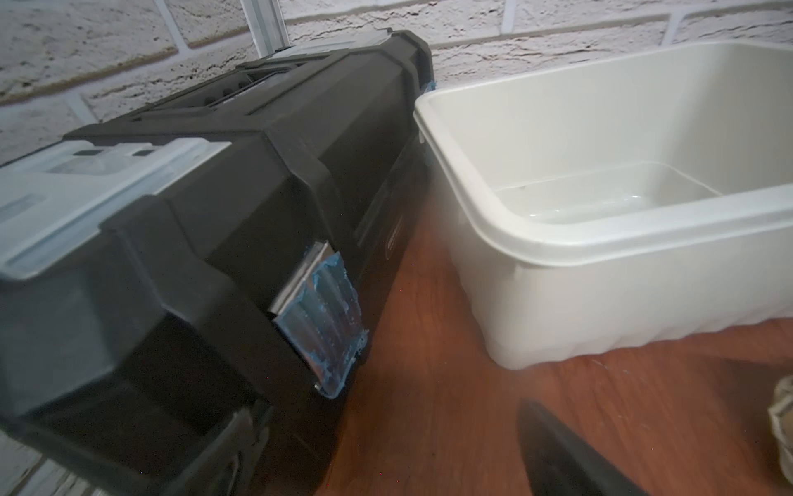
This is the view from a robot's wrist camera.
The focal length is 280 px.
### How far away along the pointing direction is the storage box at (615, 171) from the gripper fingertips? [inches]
The storage box at (615, 171): 10.8 in.

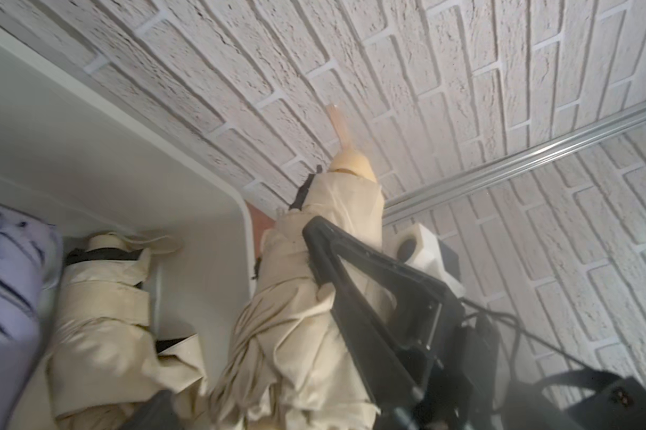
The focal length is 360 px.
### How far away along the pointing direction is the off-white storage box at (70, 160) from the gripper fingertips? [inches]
The off-white storage box at (70, 160): 7.4 in.

